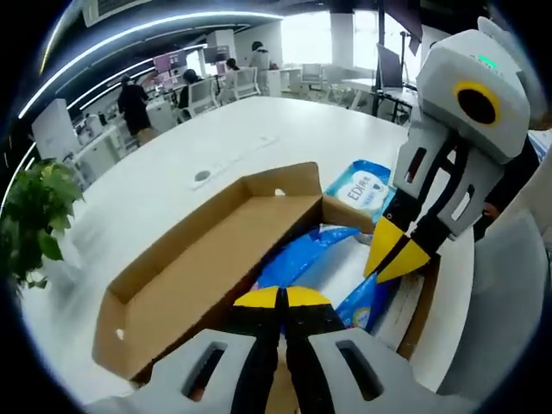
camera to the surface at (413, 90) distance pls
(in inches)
44.4in.
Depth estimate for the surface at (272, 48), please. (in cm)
385.3cm.
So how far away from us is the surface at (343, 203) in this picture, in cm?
18.6cm.
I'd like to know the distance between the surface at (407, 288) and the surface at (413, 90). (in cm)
190.5cm.
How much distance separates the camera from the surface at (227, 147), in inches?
19.3in.
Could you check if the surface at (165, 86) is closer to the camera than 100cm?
No.
